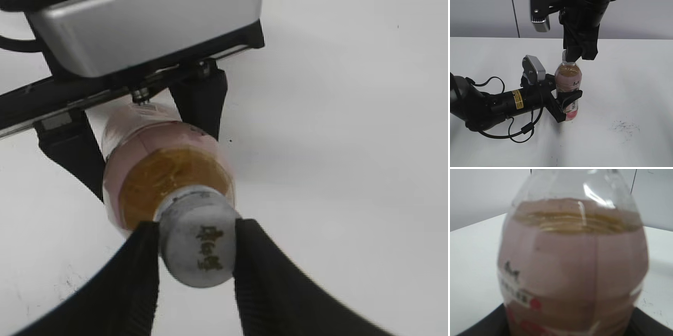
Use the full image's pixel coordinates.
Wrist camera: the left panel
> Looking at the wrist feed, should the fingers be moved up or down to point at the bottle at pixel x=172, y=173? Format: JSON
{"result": "up"}
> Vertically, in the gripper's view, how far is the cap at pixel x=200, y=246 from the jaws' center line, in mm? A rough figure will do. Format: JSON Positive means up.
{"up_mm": 8}
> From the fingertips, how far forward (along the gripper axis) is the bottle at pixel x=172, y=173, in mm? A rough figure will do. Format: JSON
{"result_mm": 27}
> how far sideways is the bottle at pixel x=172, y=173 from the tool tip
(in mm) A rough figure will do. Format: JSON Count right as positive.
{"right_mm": -10}
